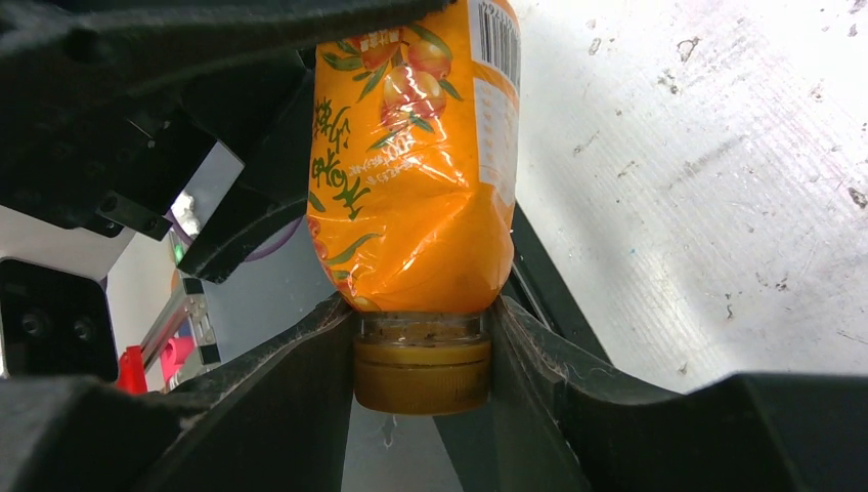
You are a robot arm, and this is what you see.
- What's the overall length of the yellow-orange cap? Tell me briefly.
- Approximately 3.6 cm.
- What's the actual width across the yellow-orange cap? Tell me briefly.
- Around 1.8 cm across.
